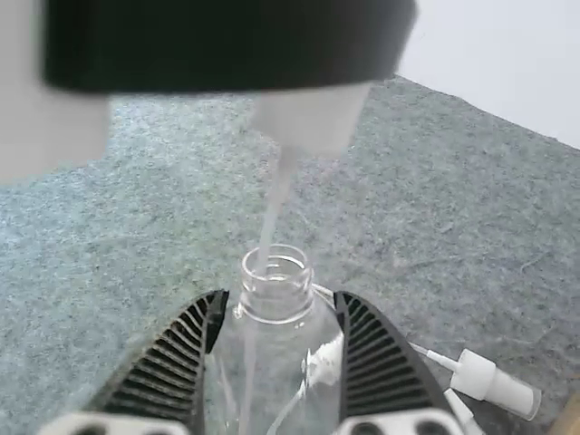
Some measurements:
The spot at (x=408, y=285) sits 0.29 m from the camera.
Looking at the spot at (x=127, y=371) and the spot at (x=538, y=23), the camera sits closer to the spot at (x=127, y=371).
Along the camera's viewing axis, the spot at (x=154, y=299) is 0.28 m out.
The camera's distance to the spot at (x=353, y=417) comes out to 0.08 m.
The z-distance from the camera to the spot at (x=39, y=276) is 0.30 m.
The distance from the camera to the spot at (x=484, y=198) is 0.33 m.
